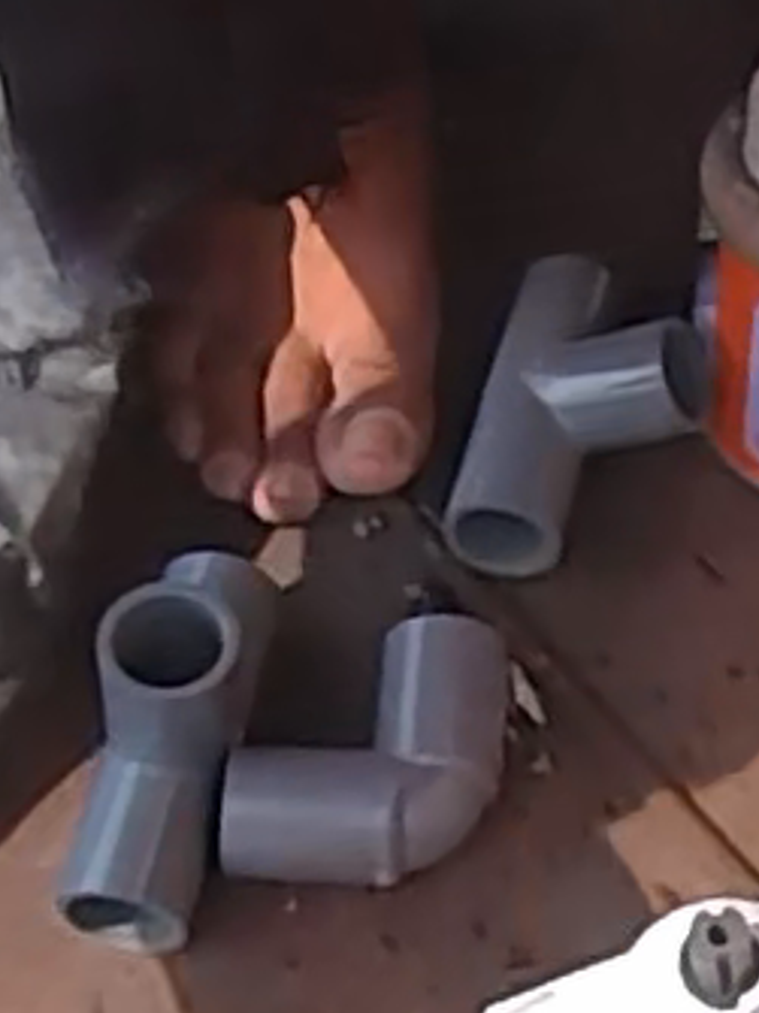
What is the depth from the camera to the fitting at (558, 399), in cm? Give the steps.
Opposite edges: (607, 268), (499, 580)
Real size across the line of sight ≈ 9.6 cm
Size in the image = √((607 − 499)² + (580 − 268)²) = 330 px
Focal length ≈ 1860 px
Depth = focal length × real size / size in the image = 1860 × 9.6 / 330 = 54.1 cm
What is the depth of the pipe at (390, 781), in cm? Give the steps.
Opposite edges: (222, 873), (505, 649)
Real size across the line of sight ≈ 9.3 cm
Size in the image = √((505 − 222)² + (873 − 649)²) = 361 px
Depth = focal length × real size / size in the image = 1860 × 9.3 / 361 = 47.9 cm
